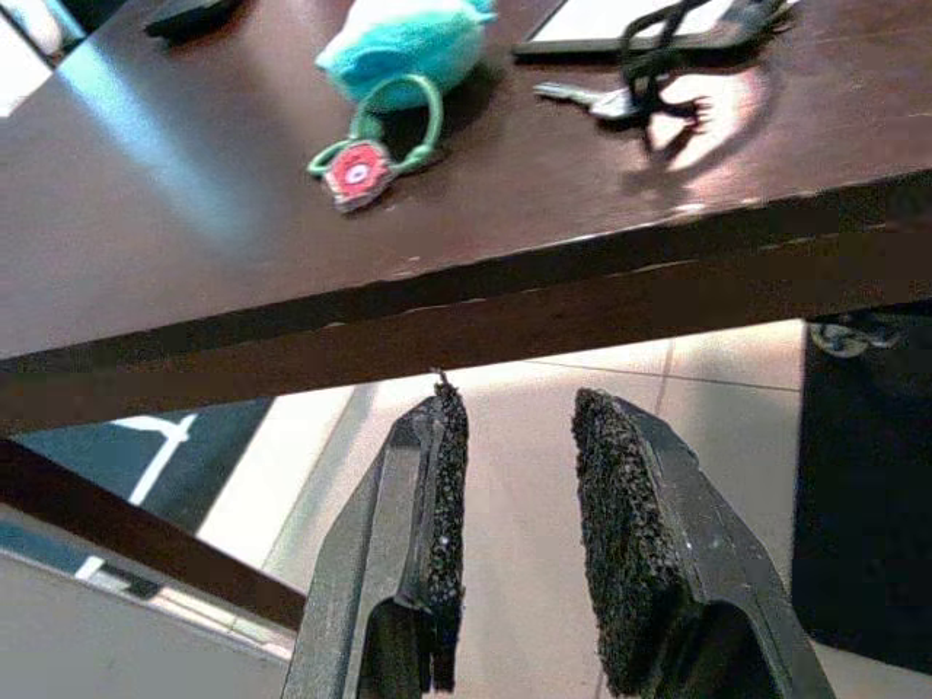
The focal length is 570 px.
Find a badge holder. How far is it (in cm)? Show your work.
Position in the image: (357, 168)
Edges: (326, 185), (439, 95)
Size in pixels = √((439 − 326)² + (185 − 95)²) = 144 px
Real size ≈ 5.5 cm
Depth = focal length × real size ÷ size in pixels = 570 × 5.5 ÷ 144 = 21.8 cm
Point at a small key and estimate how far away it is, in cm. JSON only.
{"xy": [609, 105], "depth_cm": 18.9}
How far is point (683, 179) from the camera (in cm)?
15.9
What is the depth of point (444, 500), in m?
0.080
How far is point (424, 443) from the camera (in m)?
0.089
